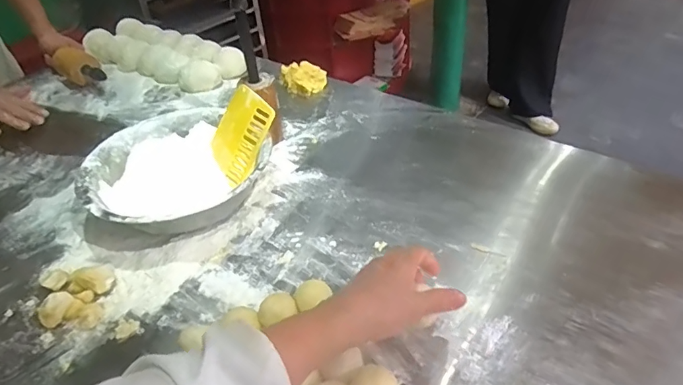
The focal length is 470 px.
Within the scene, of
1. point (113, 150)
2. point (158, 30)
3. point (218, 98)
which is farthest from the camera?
point (158, 30)

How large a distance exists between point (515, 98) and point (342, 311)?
2.037 meters

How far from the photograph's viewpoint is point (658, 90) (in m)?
2.405

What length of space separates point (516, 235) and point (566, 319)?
5.19 inches

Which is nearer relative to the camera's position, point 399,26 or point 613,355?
point 613,355

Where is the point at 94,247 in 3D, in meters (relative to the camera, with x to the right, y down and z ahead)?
(-0.366, 0.082, 0.702)

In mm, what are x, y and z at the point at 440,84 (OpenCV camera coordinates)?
(475, -517, 2271)

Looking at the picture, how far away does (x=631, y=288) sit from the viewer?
57.3 cm

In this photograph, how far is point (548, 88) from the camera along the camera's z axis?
7.070 feet

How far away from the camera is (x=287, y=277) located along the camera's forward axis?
626mm

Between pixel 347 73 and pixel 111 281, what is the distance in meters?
1.851

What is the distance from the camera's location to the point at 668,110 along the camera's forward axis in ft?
7.352

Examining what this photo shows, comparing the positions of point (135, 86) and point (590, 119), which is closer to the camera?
point (135, 86)

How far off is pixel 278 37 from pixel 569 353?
1.874 metres

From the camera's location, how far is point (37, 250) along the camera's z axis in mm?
712

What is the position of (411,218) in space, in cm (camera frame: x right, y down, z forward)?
(10.1, 3.8, 69.1)

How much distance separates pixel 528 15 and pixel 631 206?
146.9cm

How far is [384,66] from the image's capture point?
93.71 inches

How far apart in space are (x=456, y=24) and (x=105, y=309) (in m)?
1.946

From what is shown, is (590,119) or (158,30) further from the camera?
(590,119)

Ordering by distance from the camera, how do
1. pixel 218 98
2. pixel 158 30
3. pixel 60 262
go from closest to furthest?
pixel 60 262 → pixel 218 98 → pixel 158 30

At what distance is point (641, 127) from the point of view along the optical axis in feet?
7.026

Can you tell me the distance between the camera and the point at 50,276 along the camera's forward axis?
2.097 ft
